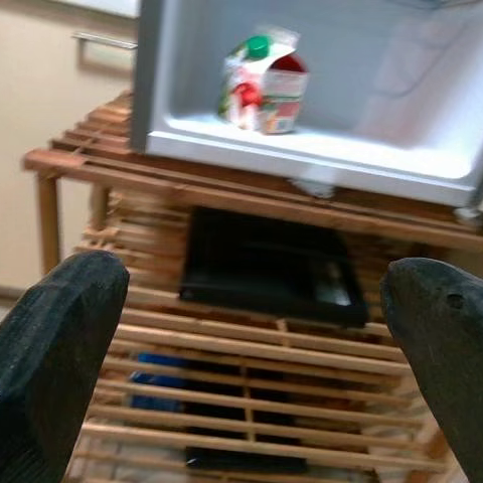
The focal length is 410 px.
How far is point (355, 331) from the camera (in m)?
0.553
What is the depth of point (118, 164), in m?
0.420
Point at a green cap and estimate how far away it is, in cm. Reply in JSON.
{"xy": [260, 42], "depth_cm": 44.7}
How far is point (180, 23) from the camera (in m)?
0.448
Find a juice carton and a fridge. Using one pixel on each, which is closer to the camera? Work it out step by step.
Juice carton: at (266, 75), depth ≈ 44.5 cm
Fridge: at (421, 110), depth ≈ 54.8 cm
Depths: 44.5 < 54.8
Closer to the camera: juice carton
